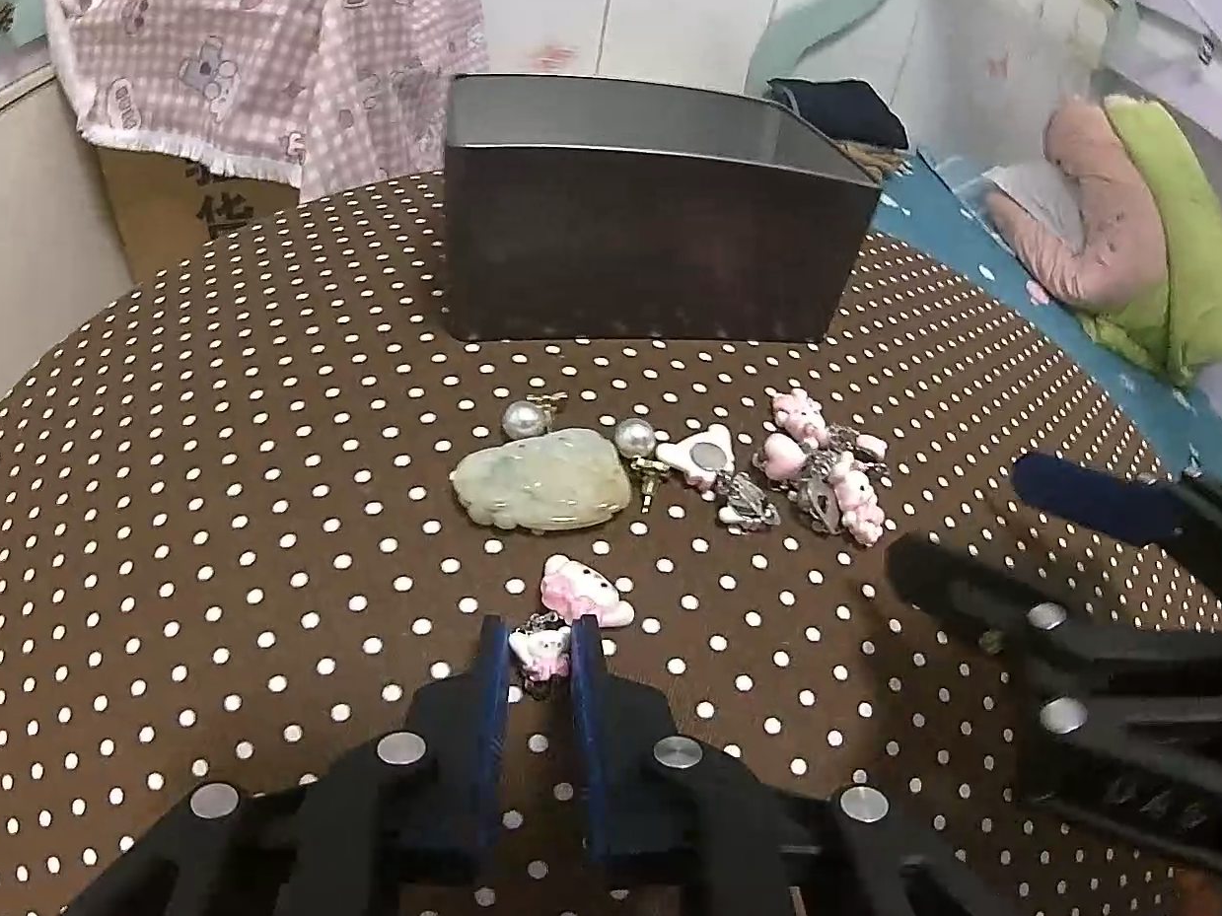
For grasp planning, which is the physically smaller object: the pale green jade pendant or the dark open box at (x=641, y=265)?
the pale green jade pendant
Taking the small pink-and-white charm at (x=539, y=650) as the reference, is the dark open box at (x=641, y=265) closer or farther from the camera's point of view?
farther
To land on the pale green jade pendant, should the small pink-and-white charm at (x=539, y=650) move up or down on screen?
up
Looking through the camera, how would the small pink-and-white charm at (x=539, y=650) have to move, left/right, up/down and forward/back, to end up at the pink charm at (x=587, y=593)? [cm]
right: 1.0 cm, up: 1.1 cm, forward: 0.7 cm
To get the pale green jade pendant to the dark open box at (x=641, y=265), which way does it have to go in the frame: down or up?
up
